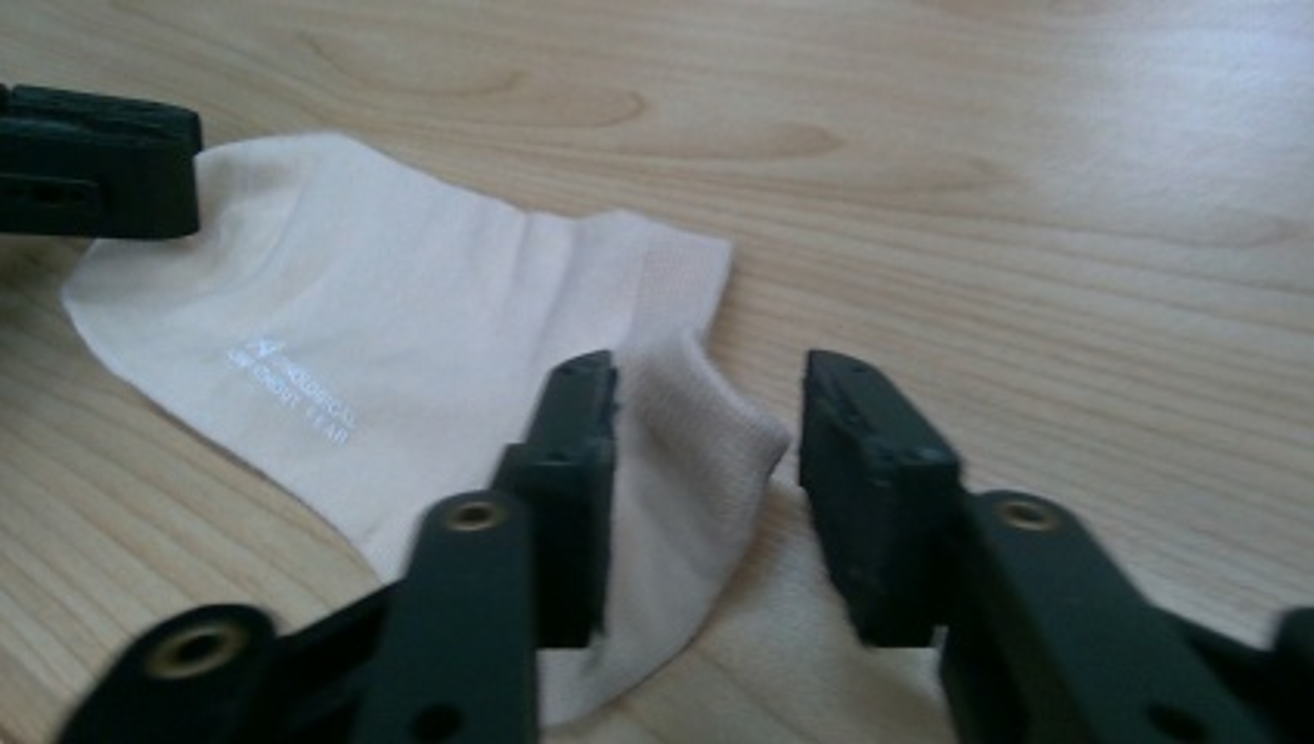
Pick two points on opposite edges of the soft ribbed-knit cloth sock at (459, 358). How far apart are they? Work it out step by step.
True size ~ 8.2 cm
Endpoints: (328, 520), (570, 221)
Size in the image = sqrt((570 - 328)**2 + (520 - 221)**2) = 385 px
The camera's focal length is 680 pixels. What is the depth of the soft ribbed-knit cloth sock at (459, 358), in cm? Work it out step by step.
Depth = focal length * true size / size in the image = 680 * 8.2 / 385 = 14.5 cm
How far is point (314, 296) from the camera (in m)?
0.166
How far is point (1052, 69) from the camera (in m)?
0.147
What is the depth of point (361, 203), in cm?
17.5
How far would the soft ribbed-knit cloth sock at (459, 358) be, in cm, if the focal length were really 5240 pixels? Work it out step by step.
Depth = focal length * true size / size in the image = 5240 * 8.2 / 385 = 111.6 cm
